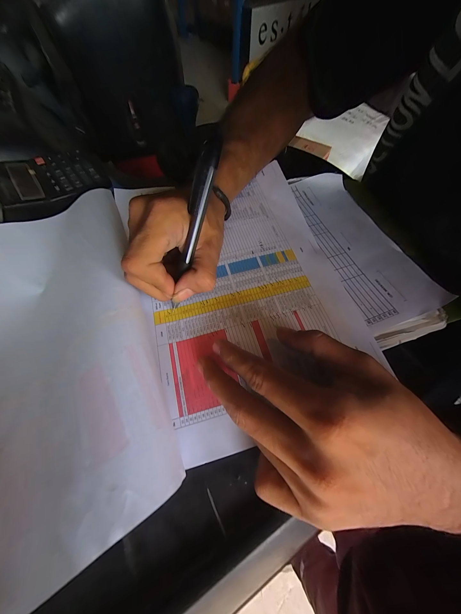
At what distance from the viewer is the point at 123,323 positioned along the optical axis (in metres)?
0.16

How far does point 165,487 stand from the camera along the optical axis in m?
0.12

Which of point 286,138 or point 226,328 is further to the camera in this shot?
point 286,138

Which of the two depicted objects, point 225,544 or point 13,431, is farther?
point 13,431

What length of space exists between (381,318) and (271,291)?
0.10m

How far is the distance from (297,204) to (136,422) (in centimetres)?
27.8

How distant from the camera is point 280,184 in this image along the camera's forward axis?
0.921 feet

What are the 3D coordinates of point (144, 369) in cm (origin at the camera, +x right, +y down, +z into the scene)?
(-5.9, 4.3, 14.7)

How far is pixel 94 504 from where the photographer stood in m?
0.11

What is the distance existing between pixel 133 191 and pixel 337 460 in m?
0.32

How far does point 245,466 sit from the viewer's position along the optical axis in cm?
15.1

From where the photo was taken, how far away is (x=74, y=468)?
12.2 centimetres

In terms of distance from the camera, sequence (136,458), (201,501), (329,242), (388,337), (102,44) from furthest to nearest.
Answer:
1. (102,44)
2. (329,242)
3. (388,337)
4. (201,501)
5. (136,458)

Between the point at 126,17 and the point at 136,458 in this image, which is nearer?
the point at 136,458

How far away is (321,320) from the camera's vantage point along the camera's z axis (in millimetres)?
192

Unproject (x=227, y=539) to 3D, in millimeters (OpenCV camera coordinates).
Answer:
(-2, 141, 130)

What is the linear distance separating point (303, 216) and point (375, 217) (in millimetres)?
95

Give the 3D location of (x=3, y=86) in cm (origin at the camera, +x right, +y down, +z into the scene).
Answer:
(-33.8, -32.9, 31.9)

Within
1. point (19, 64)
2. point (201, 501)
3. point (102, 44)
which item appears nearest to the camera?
point (201, 501)

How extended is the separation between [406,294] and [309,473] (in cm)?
18.7

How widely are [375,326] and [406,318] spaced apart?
0.03 meters

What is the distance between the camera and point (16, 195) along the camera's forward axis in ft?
0.79

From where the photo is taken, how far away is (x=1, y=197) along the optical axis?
0.24m
